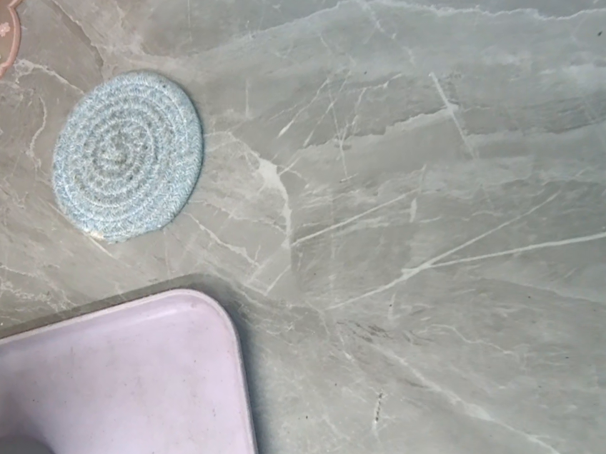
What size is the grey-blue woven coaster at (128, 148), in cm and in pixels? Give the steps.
Actual size ≈ 10.3 cm
Opposite edges: (90, 234), (167, 79)
Apparent size = √((167 - 90)² + (234 - 79)²) = 173 px
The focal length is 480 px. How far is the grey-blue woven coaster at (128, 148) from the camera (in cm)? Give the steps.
Distance = focal length · actual size / apparent size = 480 · 10.3 / 173 = 28.6 cm
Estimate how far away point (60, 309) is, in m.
0.30
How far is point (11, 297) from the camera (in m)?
0.32
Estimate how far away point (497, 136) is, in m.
0.24
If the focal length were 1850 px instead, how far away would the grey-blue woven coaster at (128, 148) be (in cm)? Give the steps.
Distance = focal length · actual size / apparent size = 1850 · 10.3 / 173 = 110.1 cm
